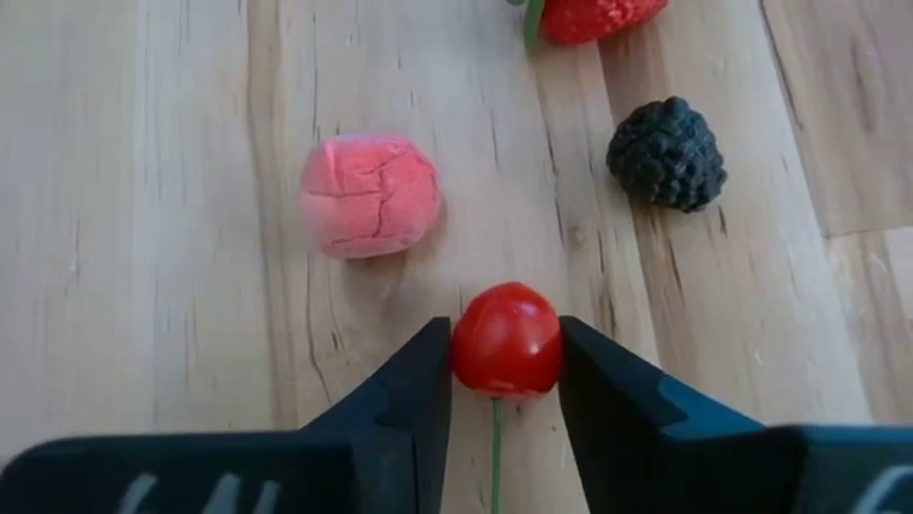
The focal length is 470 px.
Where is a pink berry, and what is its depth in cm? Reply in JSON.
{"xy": [370, 196], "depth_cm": 10.0}
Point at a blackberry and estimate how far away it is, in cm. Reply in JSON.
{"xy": [668, 152], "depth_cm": 10.1}
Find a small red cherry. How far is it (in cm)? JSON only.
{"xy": [505, 340], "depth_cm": 9.2}
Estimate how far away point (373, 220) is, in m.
0.10
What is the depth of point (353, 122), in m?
0.12
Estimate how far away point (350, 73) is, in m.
0.13
